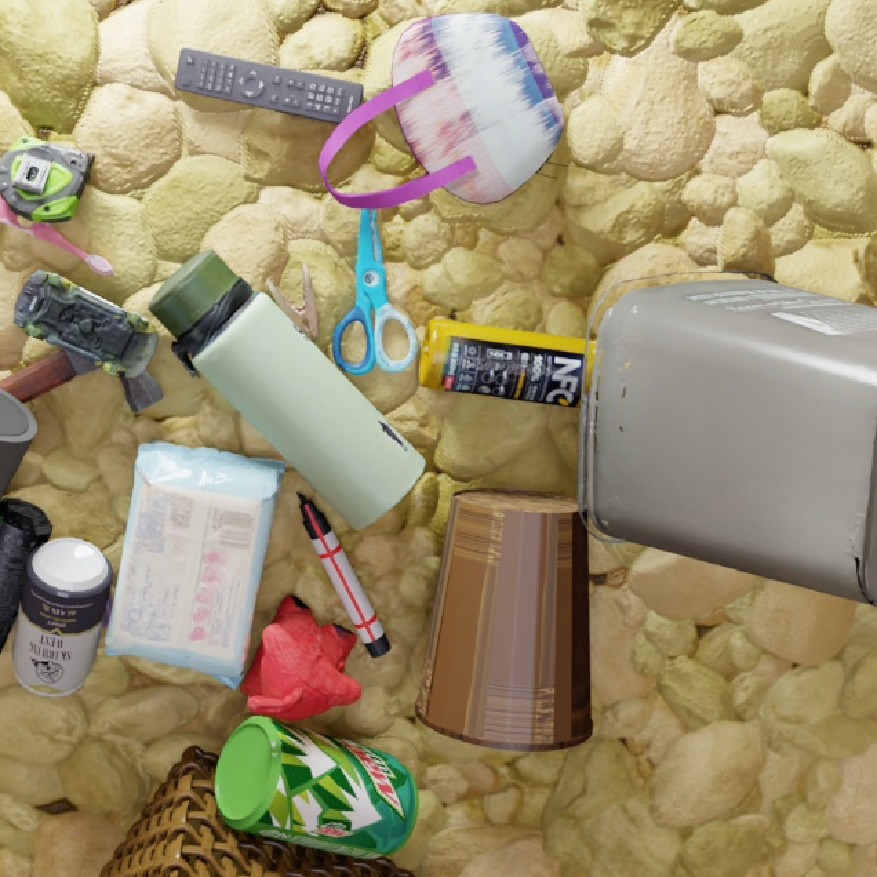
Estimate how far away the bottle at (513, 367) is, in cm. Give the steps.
Edge pixels: (420, 351), (583, 376)
Real size ≈ 12.3 cm
Apparent size = sqrt((583 - 420)^2 + (376 - 351)^2) = 165 px
Focal length ≈ 1270 px
Distance from the camera = focal length * real size / apparent size = 1270 * 12.3 / 165 = 94.7 cm
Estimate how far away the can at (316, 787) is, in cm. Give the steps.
Edge pixels: (217, 763), (416, 822)
Real size ≈ 15.9 cm
Apparent size = sqrt((416 - 217)^2 + (822 - 763)^2) = 208 px
Distance from the camera = focal length * real size / apparent size = 1270 * 15.9 / 208 = 97.1 cm
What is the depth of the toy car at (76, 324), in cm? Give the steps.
Edge pixels: (18, 294), (152, 356)
Real size ≈ 10.7 cm
Apparent size = sqrt((152 - 18)^2 + (356 - 294)^2) = 148 px
Distance from the camera = focal length * real size / apparent size = 1270 * 10.7 / 148 = 91.8 cm
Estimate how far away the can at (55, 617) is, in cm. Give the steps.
Edge pixels: (78, 538), (44, 697)
Real size ≈ 12.4 cm
Apparent size = sqrt((78 - 44)^2 + (697 - 538)^2) = 163 px
Distance from the camera = focal length * real size / apparent size = 1270 * 12.4 / 163 = 96.6 cm
